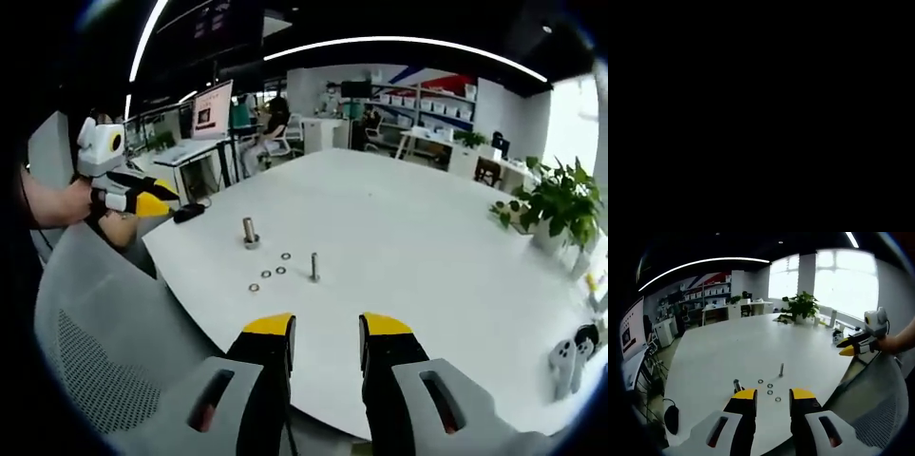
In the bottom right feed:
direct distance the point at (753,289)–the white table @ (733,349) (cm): 541.0
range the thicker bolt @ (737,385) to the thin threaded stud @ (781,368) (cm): 17.0
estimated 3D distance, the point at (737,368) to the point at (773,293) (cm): 408.9
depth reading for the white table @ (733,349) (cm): 53.0
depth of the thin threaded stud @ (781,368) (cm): 35.5
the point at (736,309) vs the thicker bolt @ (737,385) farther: point at (736,309)
